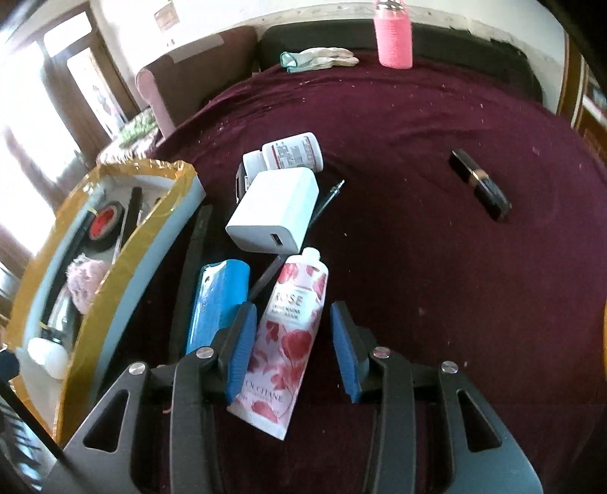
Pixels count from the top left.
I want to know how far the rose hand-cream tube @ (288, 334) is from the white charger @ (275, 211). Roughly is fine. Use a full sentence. The 3D distance between the rose hand-cream tube @ (288, 334) and the white charger @ (275, 211) comes to 3 inches.
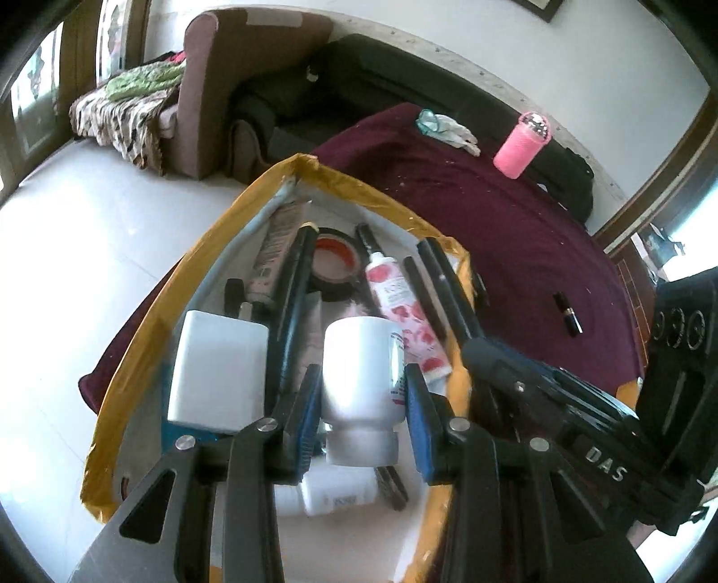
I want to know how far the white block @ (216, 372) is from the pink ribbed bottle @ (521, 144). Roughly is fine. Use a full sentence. The 3D distance between the white block @ (216, 372) and the pink ribbed bottle @ (521, 144) comes to 27 inches.
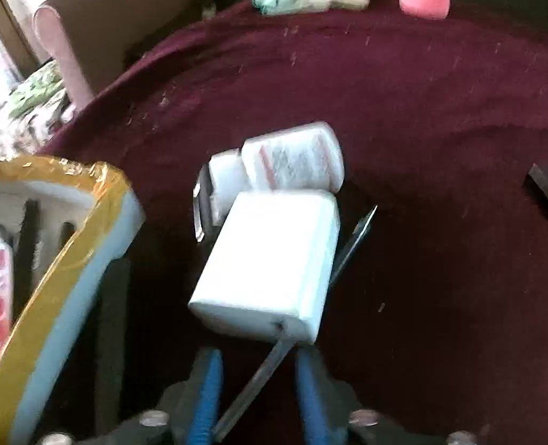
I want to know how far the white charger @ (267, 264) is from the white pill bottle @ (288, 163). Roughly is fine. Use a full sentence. The 3D distance between the white charger @ (267, 264) and the white pill bottle @ (288, 163) comes to 2 inches.
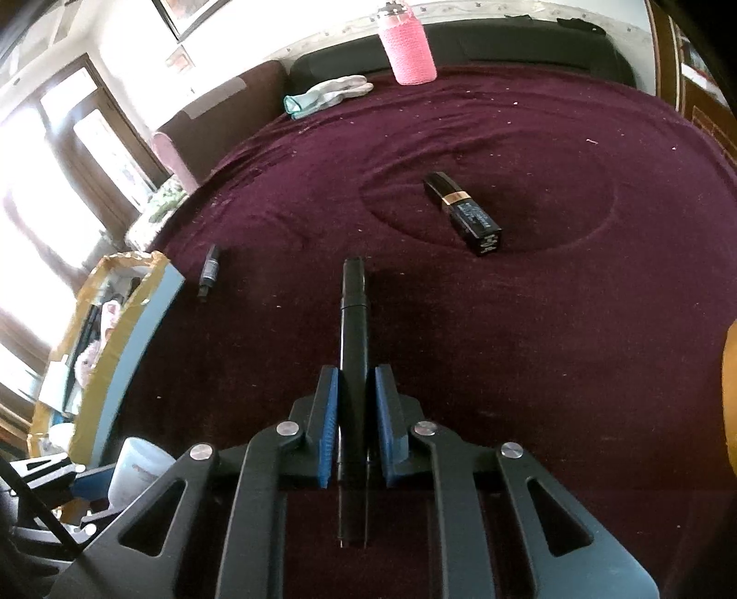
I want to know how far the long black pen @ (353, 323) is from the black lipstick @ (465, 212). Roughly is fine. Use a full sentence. The 3D distance between the long black pen @ (353, 323) and the black lipstick @ (465, 212) comes to 4 inches.
